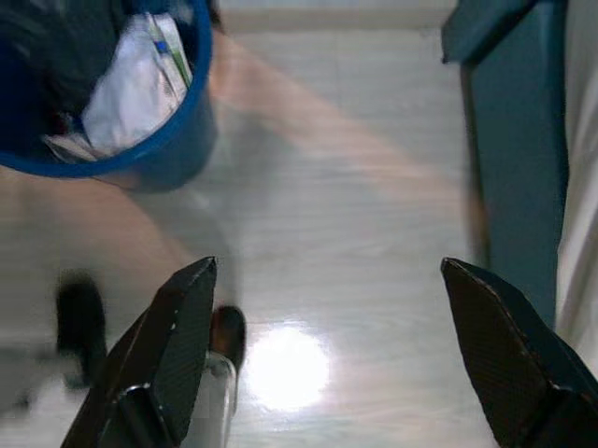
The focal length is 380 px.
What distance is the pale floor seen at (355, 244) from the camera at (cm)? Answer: Approximately 61.2 cm.
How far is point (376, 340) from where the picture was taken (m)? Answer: Around 0.602 m.
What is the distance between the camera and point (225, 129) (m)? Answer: Somewhere near 0.607 m.
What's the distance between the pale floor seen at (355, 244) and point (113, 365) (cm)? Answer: The distance is about 55.5 cm.
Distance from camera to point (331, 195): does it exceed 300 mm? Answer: Yes
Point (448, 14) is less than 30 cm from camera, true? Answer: No
